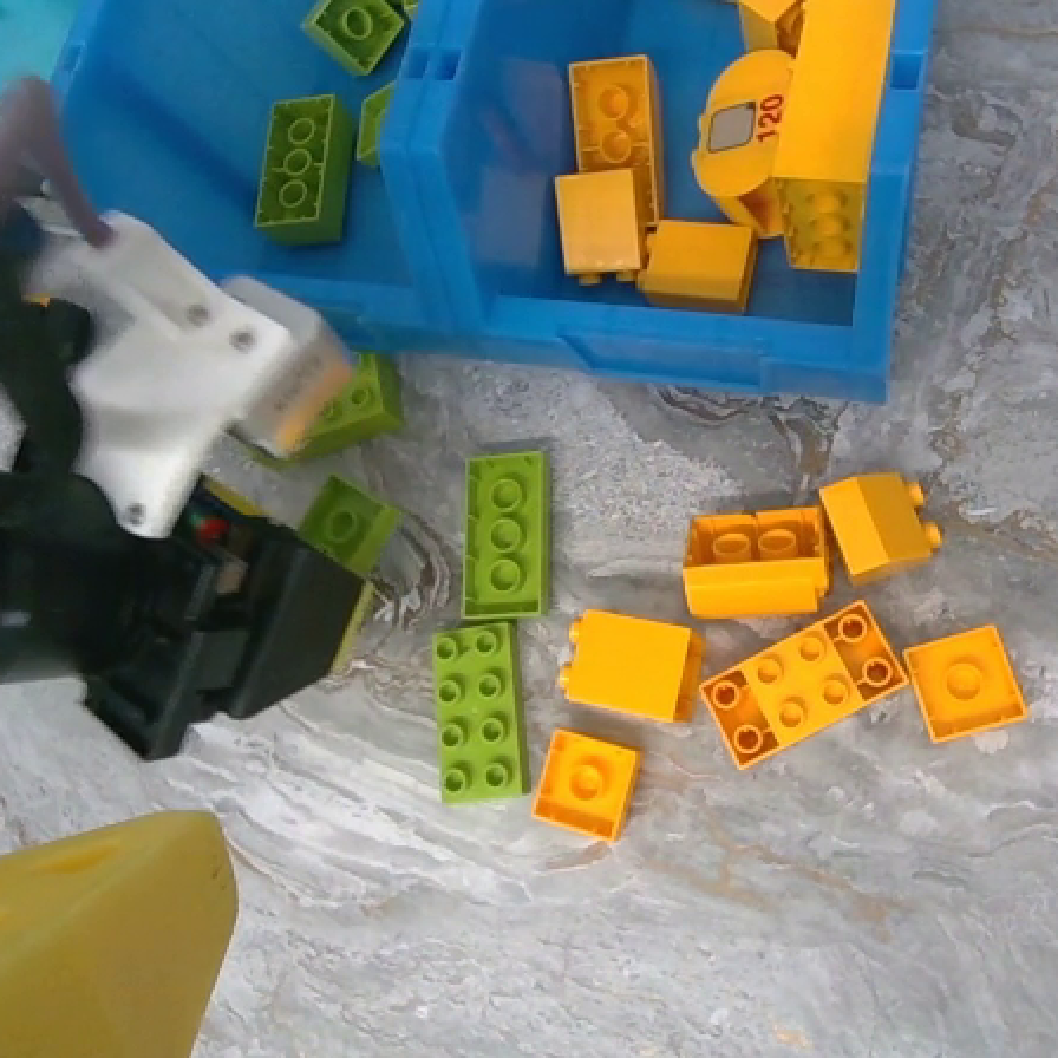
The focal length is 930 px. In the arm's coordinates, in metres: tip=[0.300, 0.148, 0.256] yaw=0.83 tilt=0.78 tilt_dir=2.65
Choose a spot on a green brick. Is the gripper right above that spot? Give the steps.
Green brick: at (480, 707)
Where the gripper would land: (823, 801)
Offset right in the picture ≈ -0.122 m
Offset up in the picture ≈ 0.036 m
Picture right, in the arm's axes = (cos(yaw), sin(yaw)) = (cos(0.83), sin(0.83)) = (0.675, 0.738)
Picture up, in the arm's axes = (-sin(yaw), cos(yaw)) = (-0.738, 0.675)
Move = offset right * picture right + offset up * picture up = -0.122 * (0.675, 0.738) + 0.036 * (-0.738, 0.675) = (-0.109, -0.066) m
New position = tip + move = (0.300, 0.148) + (-0.109, -0.066) = (0.191, 0.082) m
Length of the move = sqrt((-0.109)^2 + (-0.066)^2) = 0.127 m
Lined up (within 0.02 m)? 0.127 >= 0.02, so no
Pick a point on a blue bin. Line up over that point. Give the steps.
Blue bin: at (190, 46)
Where the gripper would land: (823, 801)
Offset right in the picture ≈ -0.225 m
Offset up in the picture ≈ 0.295 m
Picture right, in the arm's axes = (cos(yaw), sin(yaw)) = (cos(0.83), sin(0.83)) = (0.675, 0.738)
Picture up, in the arm's axes = (-sin(yaw), cos(yaw)) = (-0.738, 0.675)
Move = offset right * picture right + offset up * picture up = -0.225 * (0.675, 0.738) + 0.295 * (-0.738, 0.675) = (-0.370, 0.033) m
New position = tip + move = (0.300, 0.148) + (-0.370, 0.033) = (-0.070, 0.181) m
Length of the move = sqrt((-0.370)^2 + 0.033^2) = 0.371 m
Already lined up (within 0.02 m)? 0.371 >= 0.02, so no
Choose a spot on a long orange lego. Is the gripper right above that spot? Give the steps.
Long orange lego: at (837, 667)
Where the gripper would land: (823, 801)
Offset right in the picture ≈ 0.009 m
Offset up in the picture ≈ 0.043 m
Picture right, in the arm's axes = (cos(yaw), sin(yaw)) = (cos(0.83), sin(0.83)) = (0.675, 0.738)
Picture up, in the arm's axes = (-sin(yaw), cos(yaw)) = (-0.738, 0.675)
Move = offset right * picture right + offset up * picture up = 0.009 * (0.675, 0.738) + 0.043 * (-0.738, 0.675) = (-0.026, 0.036) m
New position = tip + move = (0.300, 0.148) + (-0.026, 0.036) = (0.274, 0.184) m
Length of the move = sqrt((-0.026)^2 + 0.036^2) = 0.044 m
Lined up (within 0.02 m)? 0.044 >= 0.02, so no
